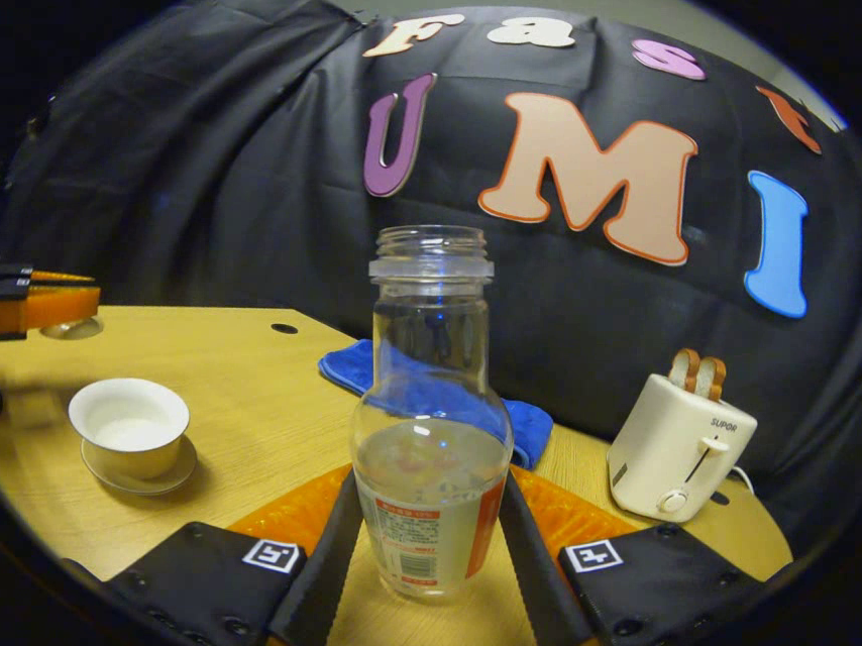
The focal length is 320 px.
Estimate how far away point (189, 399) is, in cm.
27.3
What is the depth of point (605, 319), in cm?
46.1
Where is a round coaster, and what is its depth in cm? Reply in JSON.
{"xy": [181, 472], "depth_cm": 14.9}
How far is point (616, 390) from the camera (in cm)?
46.0
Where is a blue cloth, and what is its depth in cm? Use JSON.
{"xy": [347, 364], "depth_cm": 48.0}
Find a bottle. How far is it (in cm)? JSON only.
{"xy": [432, 425], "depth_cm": 9.3}
